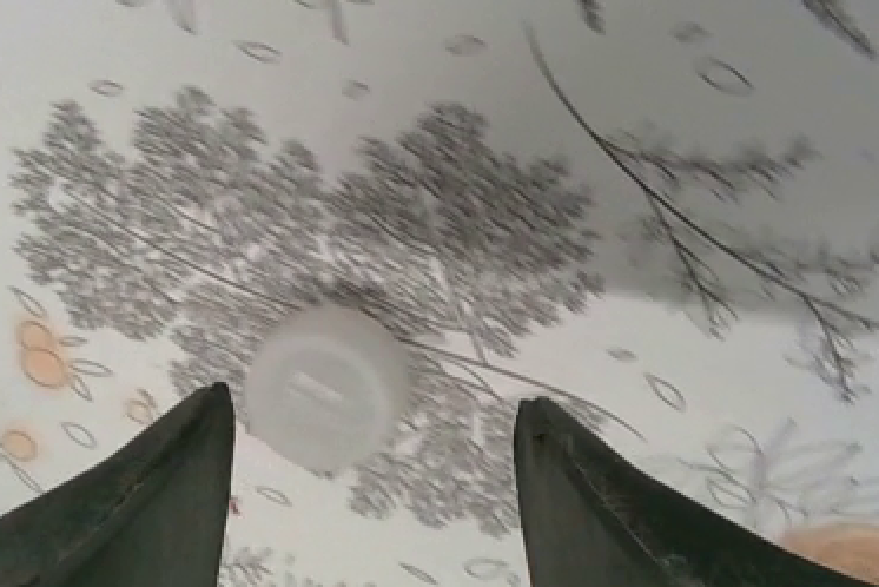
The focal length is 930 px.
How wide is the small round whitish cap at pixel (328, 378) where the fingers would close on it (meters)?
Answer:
0.032 m
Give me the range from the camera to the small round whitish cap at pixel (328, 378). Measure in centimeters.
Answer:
19.3 cm
